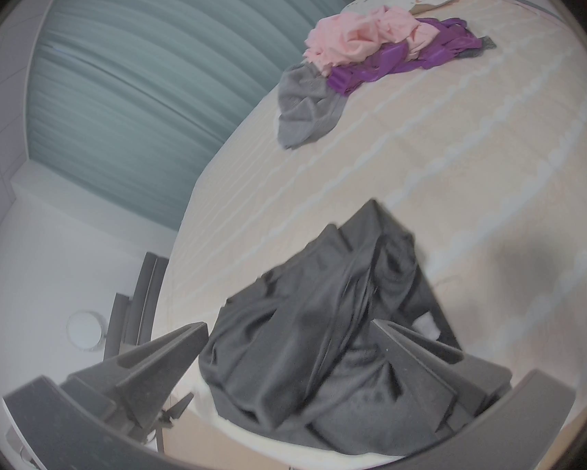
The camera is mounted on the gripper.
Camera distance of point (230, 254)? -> 35.7 cm, roughly.
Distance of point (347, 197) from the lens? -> It's 20.6 cm away.
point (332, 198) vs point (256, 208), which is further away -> Farther: point (256, 208)
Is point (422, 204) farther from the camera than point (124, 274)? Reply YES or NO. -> NO
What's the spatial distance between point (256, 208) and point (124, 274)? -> It's about 252.2 cm.
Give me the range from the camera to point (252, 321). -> 19.4 cm.
